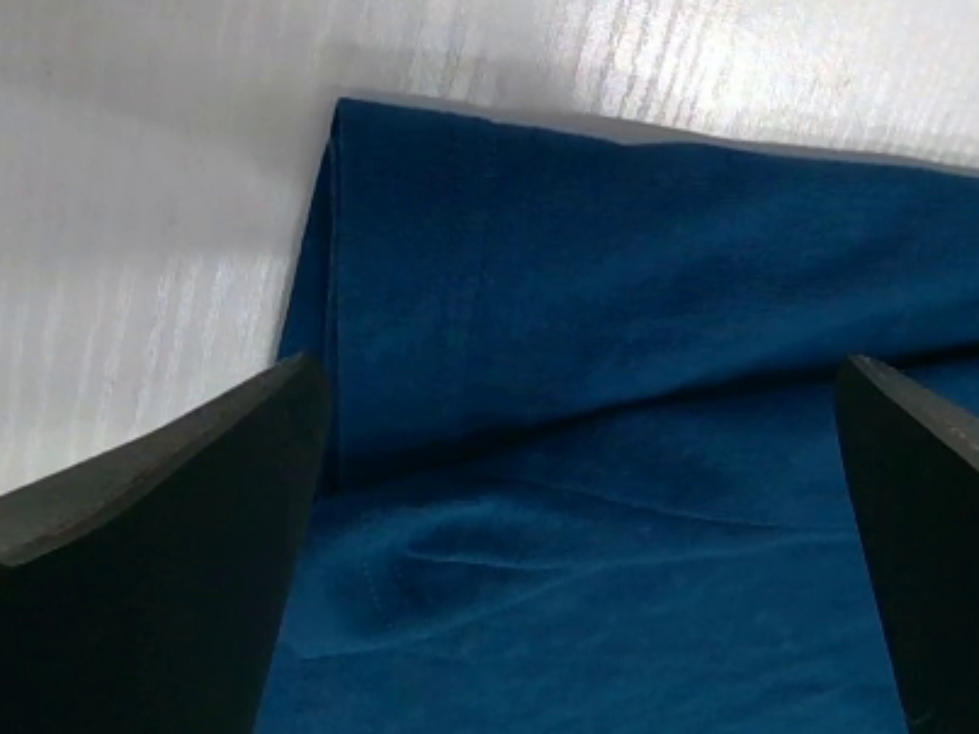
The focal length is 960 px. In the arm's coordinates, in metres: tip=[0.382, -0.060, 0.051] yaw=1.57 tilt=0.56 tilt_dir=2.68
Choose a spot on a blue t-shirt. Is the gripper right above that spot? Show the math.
Blue t-shirt: at (579, 611)
Spot straight below the gripper: (529, 288)
Gap right in the image ≈ 0.010 m
Gap up in the image ≈ -0.084 m
Image right, in the arm's axes = (cos(yaw), sin(yaw)) = (cos(1.57), sin(1.57)) = (0.001, 1.000)
Image up, in the arm's axes = (-sin(yaw), cos(yaw)) = (-1.000, 0.001)
Move = gap right × image right + gap up × image up = 0.010 × (0.001, 1.000) + (-0.084) × (-1.000, 0.001) = (0.084, 0.010) m
Target = tip + move = (0.382, -0.060) + (0.084, 0.010) = (0.466, -0.050) m
Distance to move = √(0.084² + 0.010²) = 0.085 m
Lined up (within 0.02 m)? 0.085 ≥ 0.02, so no
